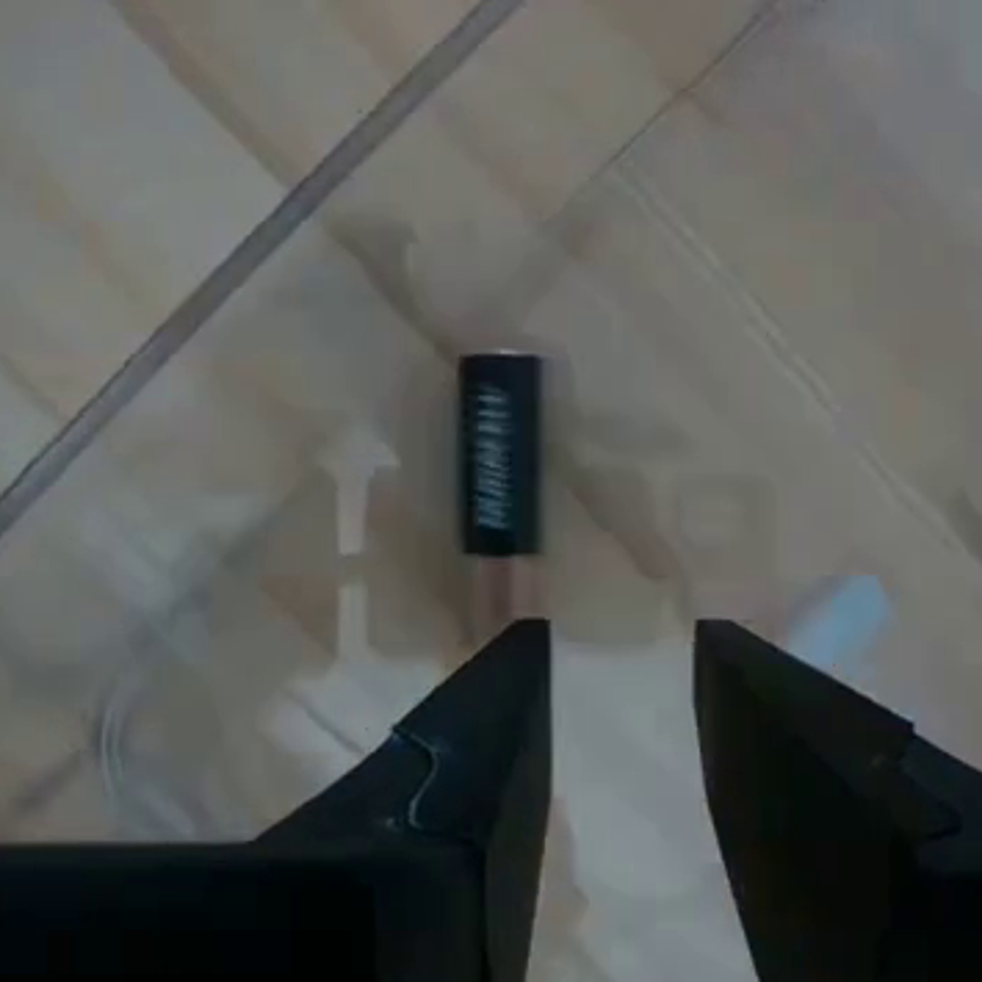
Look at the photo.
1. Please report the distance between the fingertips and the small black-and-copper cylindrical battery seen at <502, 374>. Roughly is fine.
Approx. 5 cm
